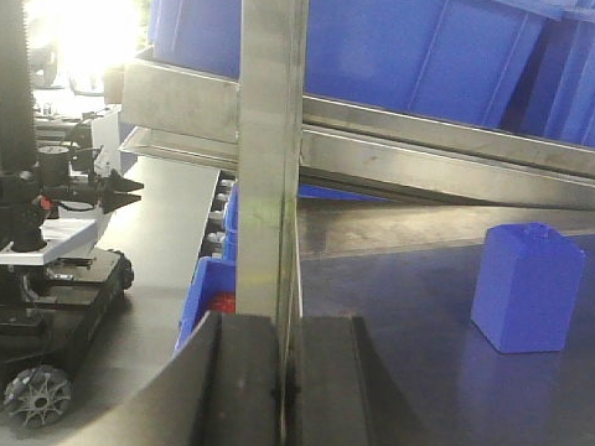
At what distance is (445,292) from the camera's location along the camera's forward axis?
1.547 ft

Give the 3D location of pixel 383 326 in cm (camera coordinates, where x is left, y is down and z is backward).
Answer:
(-5.8, 7.0, -41.6)

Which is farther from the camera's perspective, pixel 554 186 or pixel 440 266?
pixel 554 186

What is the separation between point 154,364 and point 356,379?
1619mm

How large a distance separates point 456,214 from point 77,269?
1357 millimetres

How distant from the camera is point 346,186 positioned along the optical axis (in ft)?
2.18

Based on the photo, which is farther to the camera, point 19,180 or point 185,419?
point 19,180

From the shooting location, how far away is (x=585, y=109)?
713mm

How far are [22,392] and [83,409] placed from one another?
156mm

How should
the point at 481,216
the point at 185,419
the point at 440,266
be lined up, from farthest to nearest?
1. the point at 481,216
2. the point at 440,266
3. the point at 185,419

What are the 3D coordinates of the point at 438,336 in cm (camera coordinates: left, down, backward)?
(-9.2, 7.5, -41.0)

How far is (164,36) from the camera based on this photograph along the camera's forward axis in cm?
67.1

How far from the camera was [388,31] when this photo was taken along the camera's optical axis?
70.3cm

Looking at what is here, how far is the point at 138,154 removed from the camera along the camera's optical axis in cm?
66.4

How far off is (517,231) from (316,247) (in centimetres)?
18.2

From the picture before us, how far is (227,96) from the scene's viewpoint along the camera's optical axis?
0.64 m

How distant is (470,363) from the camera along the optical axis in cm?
38.4

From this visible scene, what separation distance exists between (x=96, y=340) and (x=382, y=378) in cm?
174.2

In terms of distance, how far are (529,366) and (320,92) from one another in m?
0.43

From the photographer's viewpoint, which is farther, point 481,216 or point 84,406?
point 84,406

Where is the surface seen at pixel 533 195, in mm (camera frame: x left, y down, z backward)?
(-255, -30, -678)

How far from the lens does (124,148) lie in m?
0.68

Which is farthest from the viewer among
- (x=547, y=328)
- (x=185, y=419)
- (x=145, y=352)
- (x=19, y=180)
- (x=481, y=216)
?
(x=145, y=352)
